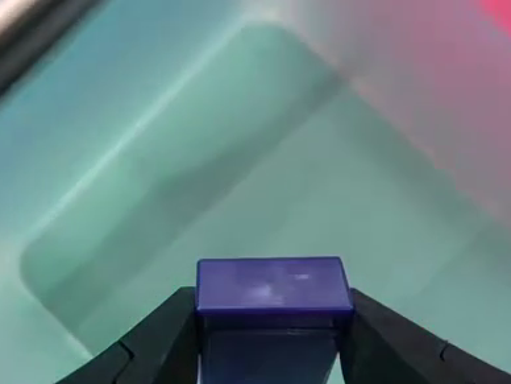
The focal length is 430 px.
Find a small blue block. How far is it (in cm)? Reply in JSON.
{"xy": [274, 302], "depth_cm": 9.4}
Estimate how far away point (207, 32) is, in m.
0.20
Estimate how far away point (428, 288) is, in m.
0.19
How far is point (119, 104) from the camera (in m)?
0.19
